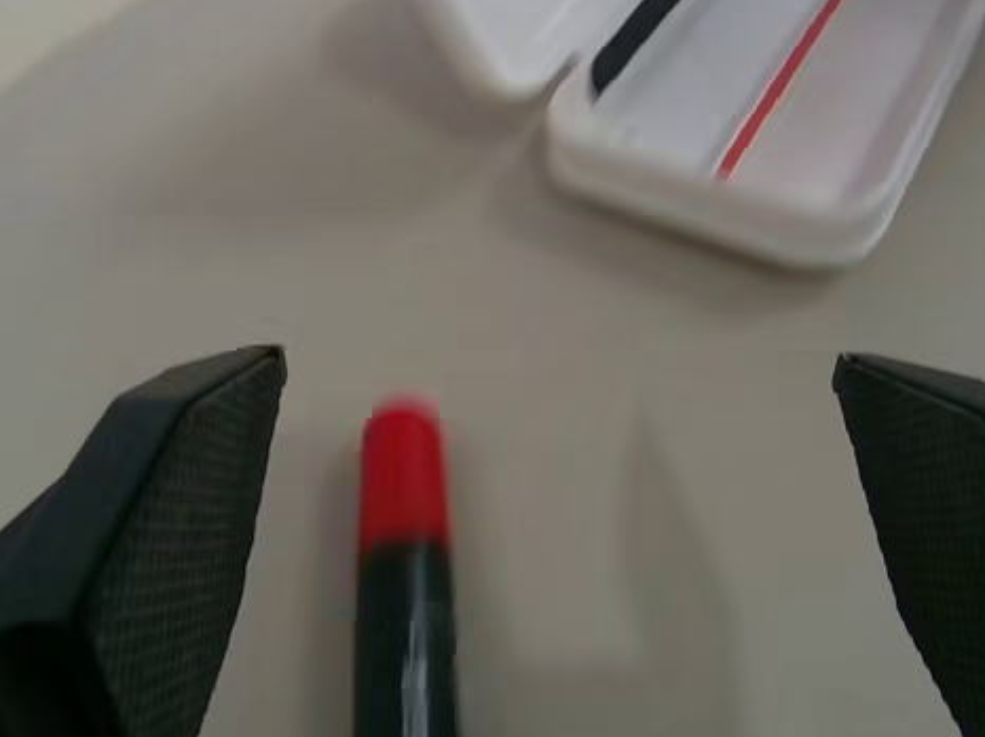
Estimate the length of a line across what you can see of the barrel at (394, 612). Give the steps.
Actual span ≈ 1.8 cm
Opposite edges: (356, 612), (453, 612)
Span in the image = 453 − 356 = 97 px
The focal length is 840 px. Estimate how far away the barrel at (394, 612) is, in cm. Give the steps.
Depth = focal length × actual span / span in the image = 840 × 1.8 / 97 = 15.6 cm
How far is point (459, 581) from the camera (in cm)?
16.7
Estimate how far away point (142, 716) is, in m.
0.064
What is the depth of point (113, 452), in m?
0.069
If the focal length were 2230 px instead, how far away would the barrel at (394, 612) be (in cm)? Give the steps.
Depth = focal length × actual span / span in the image = 2230 × 1.8 / 97 = 41.4 cm
